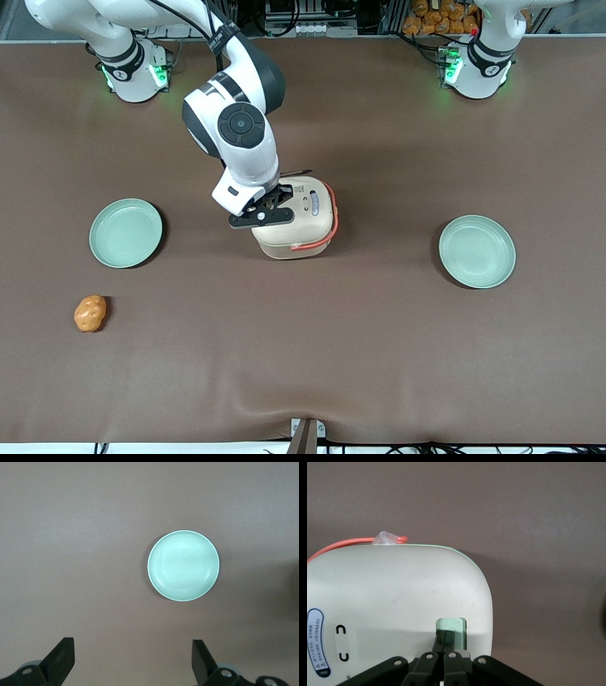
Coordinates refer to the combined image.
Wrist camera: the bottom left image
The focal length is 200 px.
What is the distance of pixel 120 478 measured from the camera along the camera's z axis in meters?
0.51

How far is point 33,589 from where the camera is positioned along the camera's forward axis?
0.56m

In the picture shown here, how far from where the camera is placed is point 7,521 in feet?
1.75

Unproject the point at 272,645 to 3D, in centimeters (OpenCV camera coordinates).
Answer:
(34.3, 19.9, 56.0)

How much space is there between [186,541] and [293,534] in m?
0.27

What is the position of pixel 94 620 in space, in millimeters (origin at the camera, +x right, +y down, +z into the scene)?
(-156, 132, 565)

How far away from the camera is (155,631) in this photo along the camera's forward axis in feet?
1.85

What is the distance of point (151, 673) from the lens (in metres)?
0.58

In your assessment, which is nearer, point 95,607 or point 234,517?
point 234,517

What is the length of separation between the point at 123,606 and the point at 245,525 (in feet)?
1.27

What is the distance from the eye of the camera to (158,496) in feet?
1.69

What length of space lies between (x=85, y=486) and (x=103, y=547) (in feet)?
0.53

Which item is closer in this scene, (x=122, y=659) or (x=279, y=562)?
(x=279, y=562)

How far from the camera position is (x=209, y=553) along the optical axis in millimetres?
523

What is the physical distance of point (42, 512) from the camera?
0.53 metres

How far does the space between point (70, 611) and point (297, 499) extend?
0.67 m

